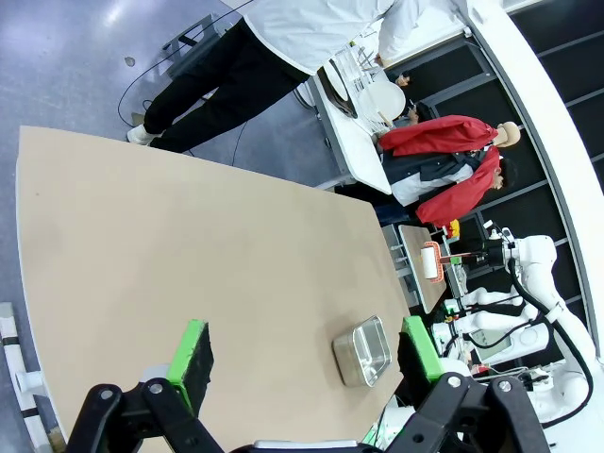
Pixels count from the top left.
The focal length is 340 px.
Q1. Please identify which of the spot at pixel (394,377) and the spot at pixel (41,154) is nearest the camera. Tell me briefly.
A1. The spot at pixel (41,154) sits closer.

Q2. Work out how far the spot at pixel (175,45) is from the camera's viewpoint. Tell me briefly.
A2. Maybe 185.7cm.

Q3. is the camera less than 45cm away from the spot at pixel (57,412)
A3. yep

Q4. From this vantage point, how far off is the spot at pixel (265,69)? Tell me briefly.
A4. It's roughly 104.8cm from the lens.

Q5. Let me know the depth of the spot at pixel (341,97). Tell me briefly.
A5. The camera is 146.7cm from the spot at pixel (341,97).

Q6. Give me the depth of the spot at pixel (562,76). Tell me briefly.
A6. I'd say 328.5cm.

